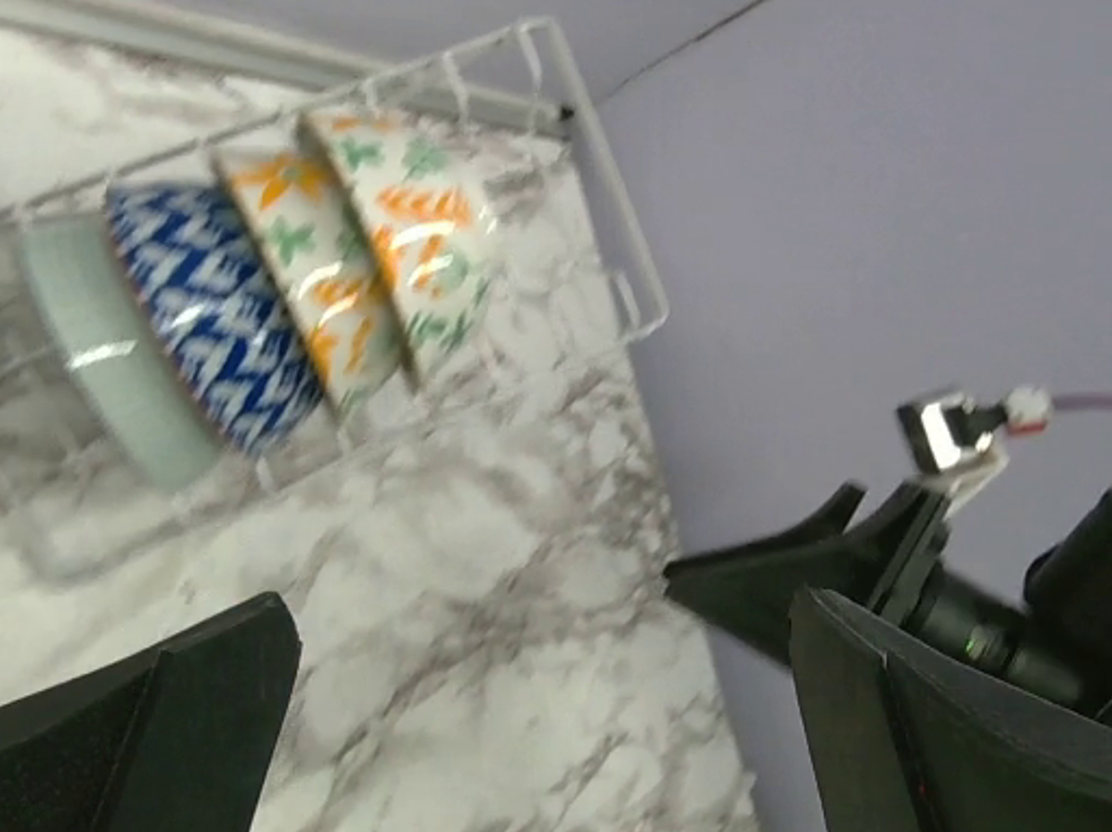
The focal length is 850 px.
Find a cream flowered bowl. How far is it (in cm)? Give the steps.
Pixel: (423, 211)
Edge pixels: (371, 118), (471, 330)
Size in pixels = √((471 - 371)² + (330 - 118)²) = 234 px
Real size ≈ 8.6 cm
Depth = focal length · real size / size in pixels = 850 · 8.6 / 234 = 31.2 cm
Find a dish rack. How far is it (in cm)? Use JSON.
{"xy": [81, 512], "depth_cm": 39.2}
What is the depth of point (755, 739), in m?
0.808
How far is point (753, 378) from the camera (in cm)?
76.7
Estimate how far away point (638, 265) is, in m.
0.819
